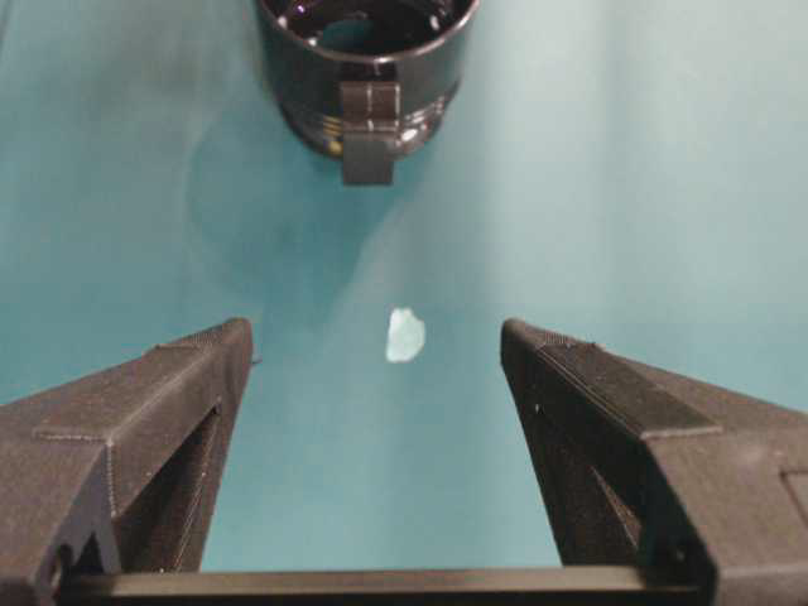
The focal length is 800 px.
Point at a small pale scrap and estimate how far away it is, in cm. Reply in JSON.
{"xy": [408, 331], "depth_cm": 26.6}
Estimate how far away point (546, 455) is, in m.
0.140
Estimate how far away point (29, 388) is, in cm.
25.4
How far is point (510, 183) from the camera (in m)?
0.286
